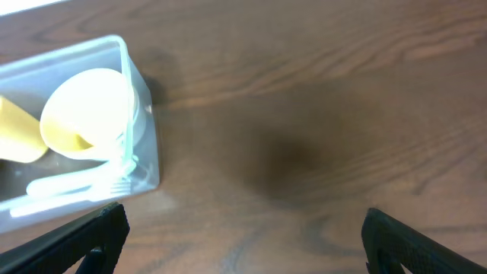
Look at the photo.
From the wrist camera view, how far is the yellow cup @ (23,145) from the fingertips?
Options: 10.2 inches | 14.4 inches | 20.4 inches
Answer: 14.4 inches
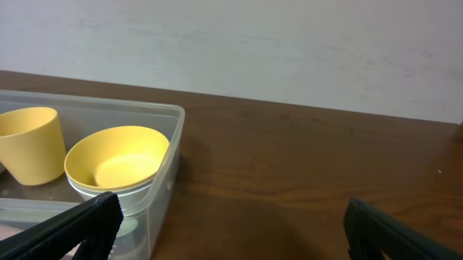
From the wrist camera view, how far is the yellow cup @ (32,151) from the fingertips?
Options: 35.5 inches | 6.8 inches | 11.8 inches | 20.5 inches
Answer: 11.8 inches
